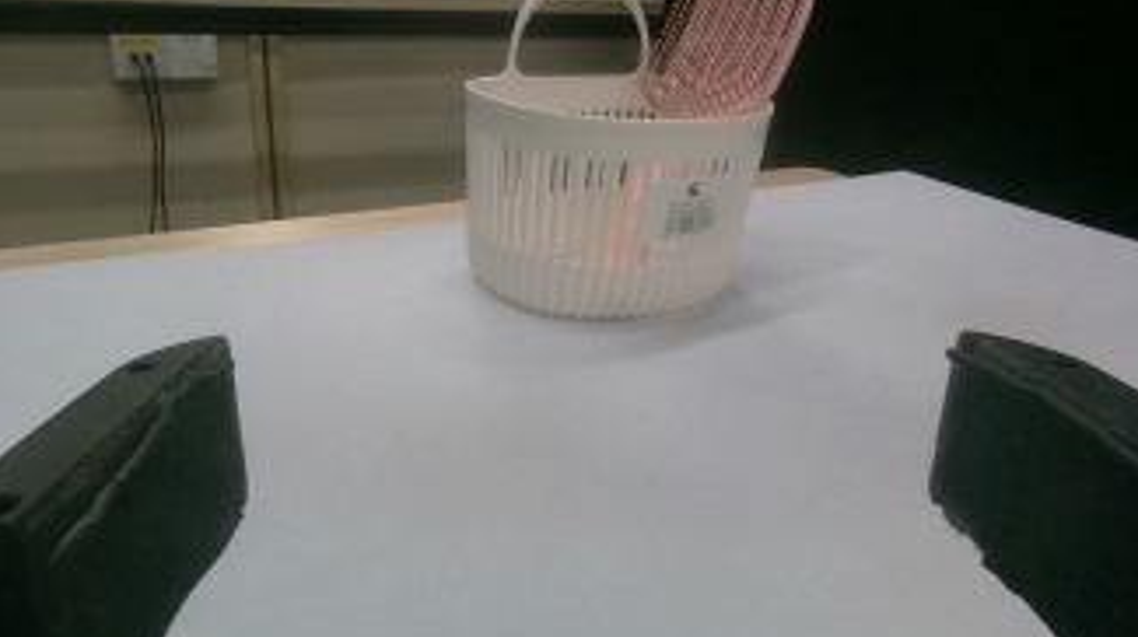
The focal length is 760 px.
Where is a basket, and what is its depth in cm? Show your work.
Pixel: (607, 187)
Edges: (467, 117), (749, 184)
Size in pixels = √((749 − 467)² + (184 − 117)²) = 290 px
True size ≈ 14.0 cm
Distance = focal length × true size / size in pixels = 760 × 14.0 / 290 = 36.7 cm
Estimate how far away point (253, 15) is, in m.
1.336
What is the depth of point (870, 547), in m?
0.241
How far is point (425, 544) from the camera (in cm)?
23.1
